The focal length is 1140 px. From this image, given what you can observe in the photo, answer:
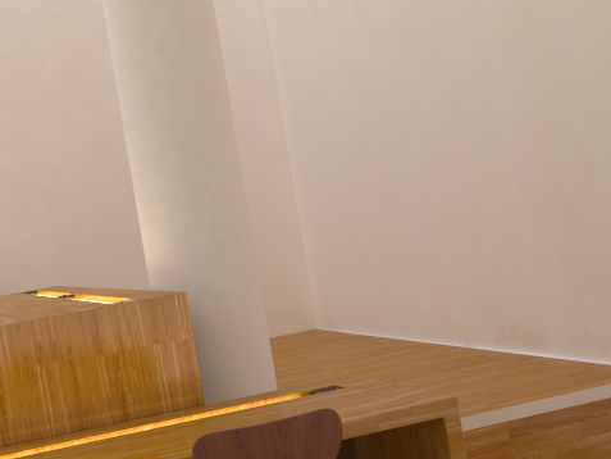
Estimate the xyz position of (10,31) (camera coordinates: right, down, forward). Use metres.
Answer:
(-1.89, -1.27, 7.17)

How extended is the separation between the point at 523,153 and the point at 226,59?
3.11 meters

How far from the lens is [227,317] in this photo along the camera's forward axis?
4.24m

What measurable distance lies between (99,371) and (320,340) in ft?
11.6

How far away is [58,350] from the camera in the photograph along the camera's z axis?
360 centimetres

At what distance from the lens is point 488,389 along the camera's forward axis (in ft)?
14.9

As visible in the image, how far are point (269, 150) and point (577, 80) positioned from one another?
3403mm

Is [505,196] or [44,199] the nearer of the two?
[505,196]

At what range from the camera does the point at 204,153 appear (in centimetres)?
424

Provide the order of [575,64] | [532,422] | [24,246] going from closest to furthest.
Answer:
[532,422], [575,64], [24,246]

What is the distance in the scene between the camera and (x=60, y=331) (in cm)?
361

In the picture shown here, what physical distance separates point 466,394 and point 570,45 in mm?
1434

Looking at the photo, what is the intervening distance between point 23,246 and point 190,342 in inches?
145

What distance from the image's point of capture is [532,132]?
16.3 feet

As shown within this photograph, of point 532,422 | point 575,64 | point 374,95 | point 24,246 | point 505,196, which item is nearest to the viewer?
point 532,422

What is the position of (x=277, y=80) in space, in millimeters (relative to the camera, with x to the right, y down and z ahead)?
(-195, -1016, 7759)

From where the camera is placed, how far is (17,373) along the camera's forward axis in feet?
11.7

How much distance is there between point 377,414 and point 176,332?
34.9 inches

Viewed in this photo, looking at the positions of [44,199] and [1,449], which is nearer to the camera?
[1,449]

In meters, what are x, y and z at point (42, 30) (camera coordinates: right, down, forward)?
(-1.70, -1.29, 7.24)

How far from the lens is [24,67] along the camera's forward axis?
23.6 feet

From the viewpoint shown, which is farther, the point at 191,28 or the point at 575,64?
the point at 575,64

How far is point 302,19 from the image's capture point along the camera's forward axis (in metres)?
7.16
